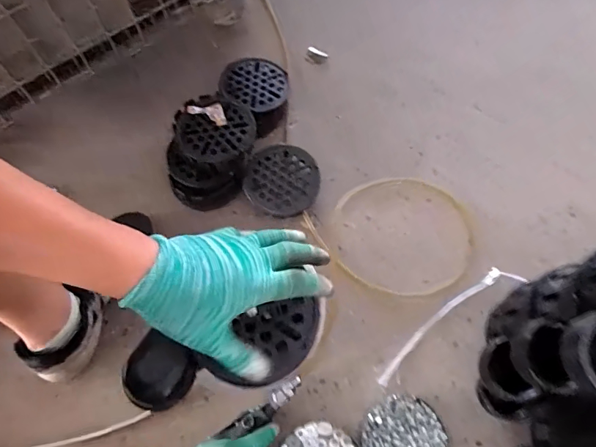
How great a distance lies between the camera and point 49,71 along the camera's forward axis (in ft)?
2.155

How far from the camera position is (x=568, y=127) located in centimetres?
83.2

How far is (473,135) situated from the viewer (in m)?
0.843

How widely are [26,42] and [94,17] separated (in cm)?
10.1

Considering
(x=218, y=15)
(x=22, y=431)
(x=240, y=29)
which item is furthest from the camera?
(x=240, y=29)

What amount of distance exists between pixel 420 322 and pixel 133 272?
540 mm

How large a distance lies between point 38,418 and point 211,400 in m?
0.271

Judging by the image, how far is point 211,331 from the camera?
1.197ft

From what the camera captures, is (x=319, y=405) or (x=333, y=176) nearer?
(x=319, y=405)

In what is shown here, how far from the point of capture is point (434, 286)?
2.524ft

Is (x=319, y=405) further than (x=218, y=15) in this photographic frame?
No

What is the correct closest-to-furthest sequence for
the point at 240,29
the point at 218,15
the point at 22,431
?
the point at 22,431, the point at 218,15, the point at 240,29

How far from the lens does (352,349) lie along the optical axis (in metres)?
0.734

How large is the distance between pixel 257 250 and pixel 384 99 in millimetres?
579

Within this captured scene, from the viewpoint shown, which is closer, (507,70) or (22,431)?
(22,431)

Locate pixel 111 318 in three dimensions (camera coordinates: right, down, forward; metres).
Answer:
(-0.316, 0.161, 0.758)

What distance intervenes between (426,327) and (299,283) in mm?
427

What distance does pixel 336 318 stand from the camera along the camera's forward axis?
30.25 inches

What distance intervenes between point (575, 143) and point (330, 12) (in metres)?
0.554

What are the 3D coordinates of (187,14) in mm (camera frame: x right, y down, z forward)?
(-183, -346, 736)

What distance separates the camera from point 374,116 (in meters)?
0.887

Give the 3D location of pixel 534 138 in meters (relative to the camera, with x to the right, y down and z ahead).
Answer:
(0.448, -0.160, 0.835)

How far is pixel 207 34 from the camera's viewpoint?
836mm
